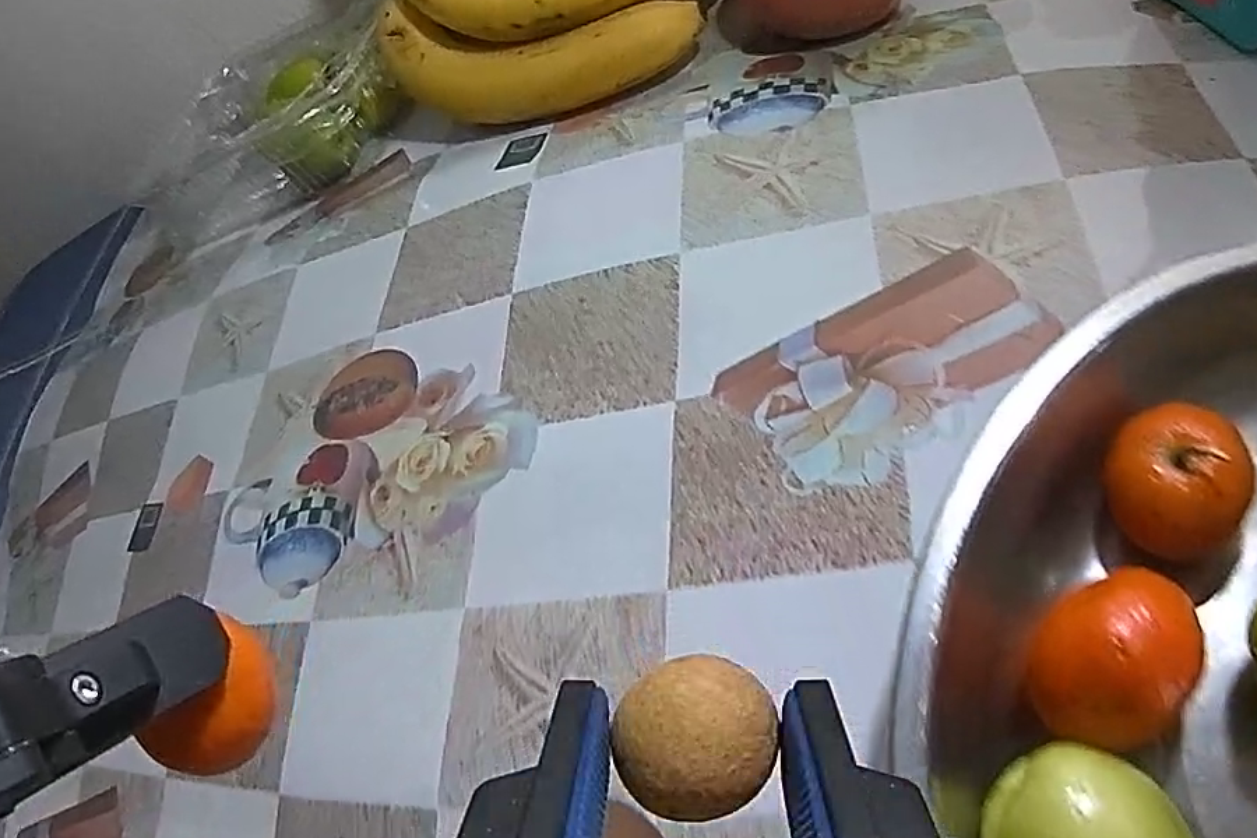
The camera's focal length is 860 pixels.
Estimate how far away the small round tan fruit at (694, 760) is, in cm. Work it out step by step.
Actual span ≈ 2.4 cm
Edges: (694, 655), (694, 820)
Span in pixels = 820 - 655 = 165 px
Depth = focal length · actual span / span in pixels = 860 · 2.4 / 165 = 12.5 cm
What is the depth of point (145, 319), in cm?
42.9
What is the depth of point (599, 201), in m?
0.32
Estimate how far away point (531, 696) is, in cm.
22.9
